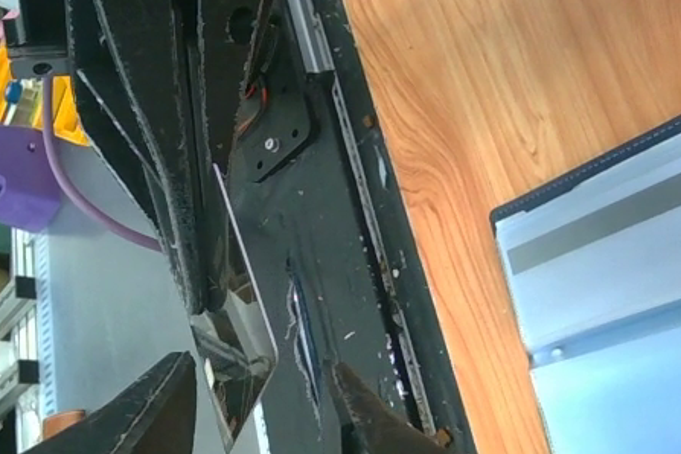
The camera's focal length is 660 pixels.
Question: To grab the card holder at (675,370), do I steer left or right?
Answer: From what I can see, right.

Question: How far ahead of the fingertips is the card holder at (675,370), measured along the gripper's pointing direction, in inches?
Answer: 2.2 inches or so.

